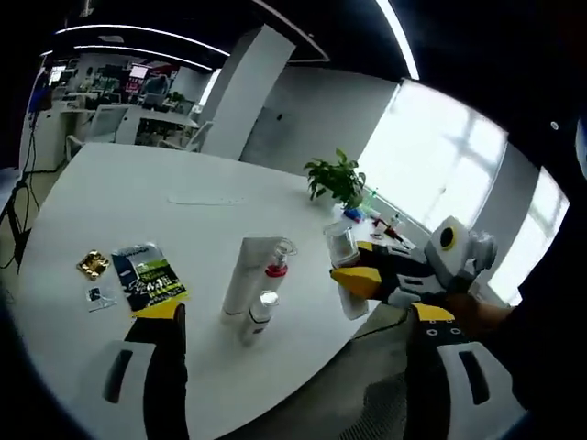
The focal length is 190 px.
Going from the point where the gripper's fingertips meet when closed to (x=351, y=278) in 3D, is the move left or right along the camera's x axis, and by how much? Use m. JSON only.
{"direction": "right", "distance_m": 0.054}

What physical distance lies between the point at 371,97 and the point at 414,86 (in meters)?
0.73

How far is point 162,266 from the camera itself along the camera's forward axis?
1.019 feet

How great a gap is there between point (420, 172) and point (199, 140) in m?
2.66

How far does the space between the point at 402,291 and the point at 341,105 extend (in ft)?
10.49

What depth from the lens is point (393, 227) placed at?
59.98 inches

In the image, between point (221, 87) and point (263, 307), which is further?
point (221, 87)

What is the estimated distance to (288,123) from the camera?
129.78 inches

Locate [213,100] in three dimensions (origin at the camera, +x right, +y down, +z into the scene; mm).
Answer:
(-1335, -1895, 2448)

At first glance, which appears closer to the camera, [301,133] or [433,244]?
[433,244]

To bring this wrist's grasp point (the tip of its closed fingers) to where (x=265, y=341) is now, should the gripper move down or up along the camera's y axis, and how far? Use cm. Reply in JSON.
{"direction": "down", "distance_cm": 16.8}

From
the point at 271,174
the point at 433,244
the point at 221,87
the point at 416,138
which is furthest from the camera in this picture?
the point at 221,87

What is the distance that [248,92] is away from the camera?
247.0 centimetres

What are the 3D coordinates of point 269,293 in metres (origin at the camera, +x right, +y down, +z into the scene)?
(-0.038, 0.100, 0.248)

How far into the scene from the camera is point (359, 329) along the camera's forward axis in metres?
0.43

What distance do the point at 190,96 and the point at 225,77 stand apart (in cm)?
386.9

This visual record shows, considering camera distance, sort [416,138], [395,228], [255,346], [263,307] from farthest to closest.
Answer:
[416,138] → [395,228] → [255,346] → [263,307]

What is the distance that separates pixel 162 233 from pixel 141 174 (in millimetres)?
356

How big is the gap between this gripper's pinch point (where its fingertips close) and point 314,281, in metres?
0.42

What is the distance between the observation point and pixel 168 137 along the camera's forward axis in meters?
2.68

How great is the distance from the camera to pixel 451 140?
1.74m

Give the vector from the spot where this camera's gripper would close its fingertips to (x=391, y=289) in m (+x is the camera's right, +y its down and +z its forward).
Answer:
(0.093, 0.016, 0.038)

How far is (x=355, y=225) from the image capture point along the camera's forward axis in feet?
4.03

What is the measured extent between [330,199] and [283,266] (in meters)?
0.86

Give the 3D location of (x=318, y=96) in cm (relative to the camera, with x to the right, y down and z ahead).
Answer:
(37.5, -215.5, 290.0)

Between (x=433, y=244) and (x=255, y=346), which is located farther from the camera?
(x=255, y=346)

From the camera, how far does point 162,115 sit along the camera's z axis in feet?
5.92
